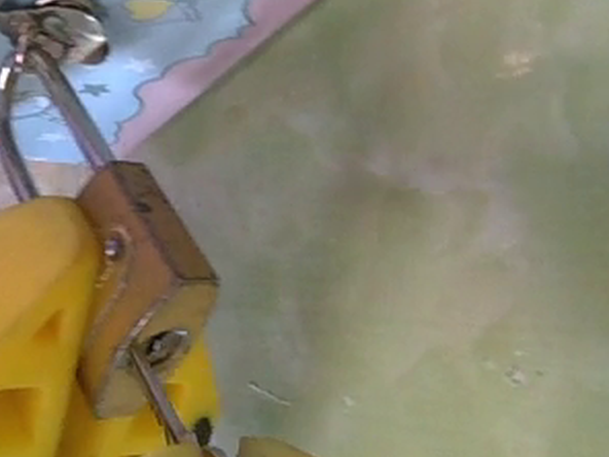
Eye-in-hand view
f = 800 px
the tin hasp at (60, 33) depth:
14 centimeters
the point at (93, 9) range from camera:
14 centimeters
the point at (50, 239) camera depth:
11 centimeters
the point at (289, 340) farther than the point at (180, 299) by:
7 centimeters
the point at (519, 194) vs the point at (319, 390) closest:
the point at (519, 194)
